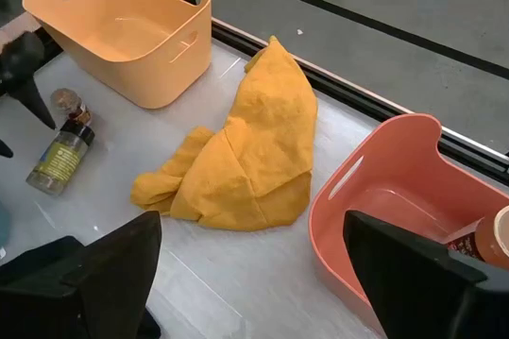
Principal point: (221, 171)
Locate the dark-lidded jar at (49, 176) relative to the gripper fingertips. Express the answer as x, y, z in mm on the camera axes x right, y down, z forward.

-247, -11, 297

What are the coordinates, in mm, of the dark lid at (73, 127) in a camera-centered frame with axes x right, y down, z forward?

-221, -63, 439

